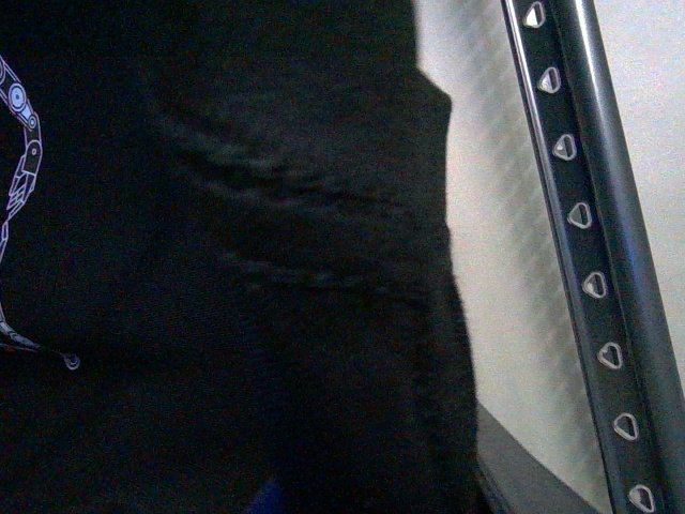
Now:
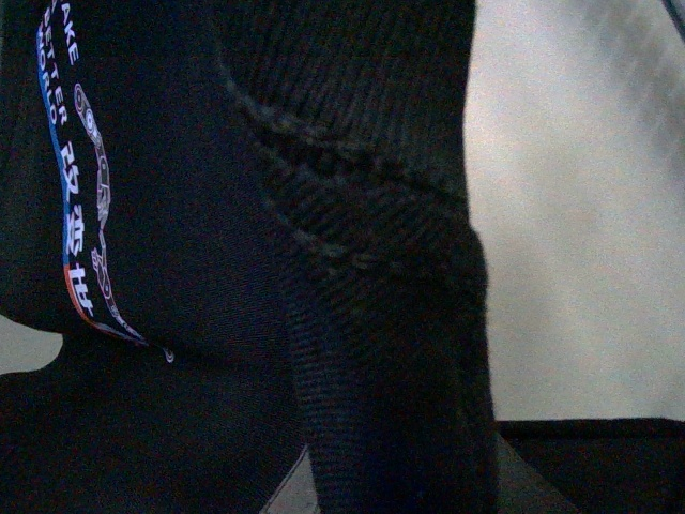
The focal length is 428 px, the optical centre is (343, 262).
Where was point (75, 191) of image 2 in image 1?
out of view
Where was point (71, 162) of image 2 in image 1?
out of view
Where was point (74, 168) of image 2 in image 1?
out of view
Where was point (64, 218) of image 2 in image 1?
out of view
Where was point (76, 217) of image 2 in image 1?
out of view
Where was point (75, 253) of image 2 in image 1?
out of view
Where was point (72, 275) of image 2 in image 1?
out of view
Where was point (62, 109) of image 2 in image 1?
out of view
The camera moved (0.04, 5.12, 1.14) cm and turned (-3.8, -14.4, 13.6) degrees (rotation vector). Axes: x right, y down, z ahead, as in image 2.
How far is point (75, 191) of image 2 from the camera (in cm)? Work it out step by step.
Same point in image 1: out of view, so can't triangulate
Estimated depth ≈ 26.9 cm
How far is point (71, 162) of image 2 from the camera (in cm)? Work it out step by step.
Same point in image 1: out of view, so can't triangulate
Estimated depth ≈ 26.5 cm
